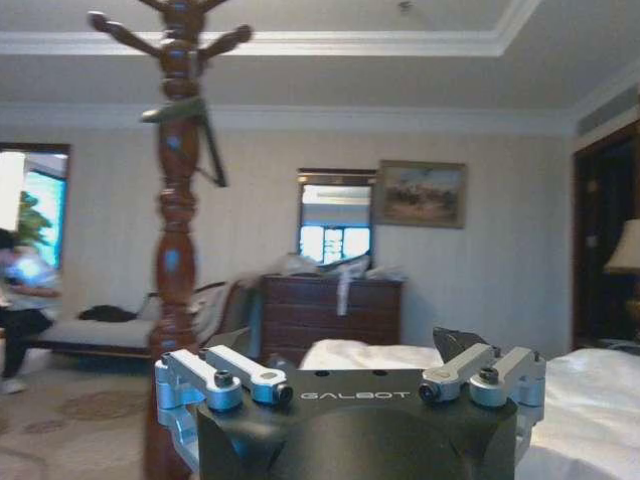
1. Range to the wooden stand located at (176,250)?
29.0 inches
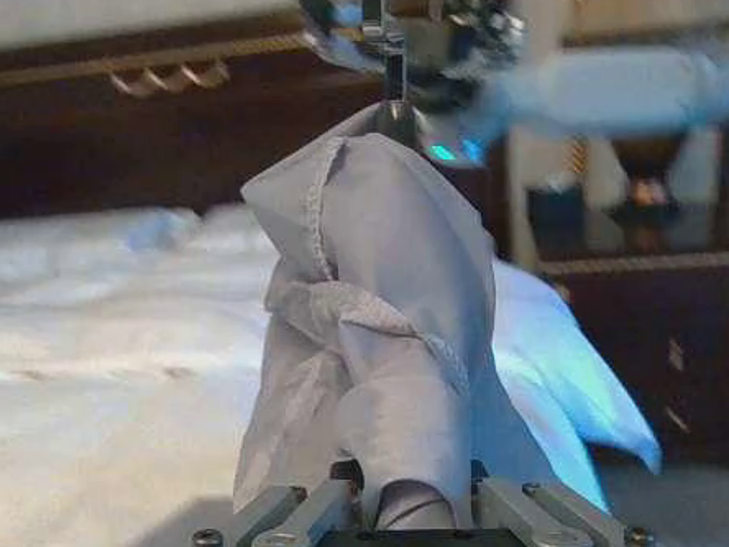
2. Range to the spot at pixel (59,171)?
81.6 inches
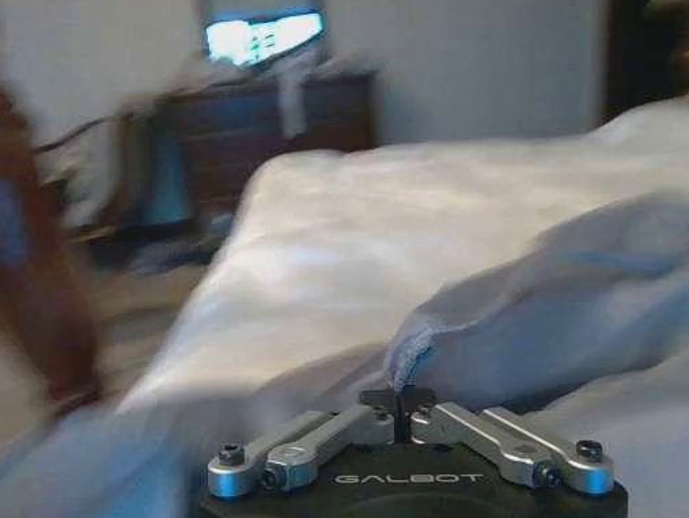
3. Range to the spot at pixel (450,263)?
23.8 inches
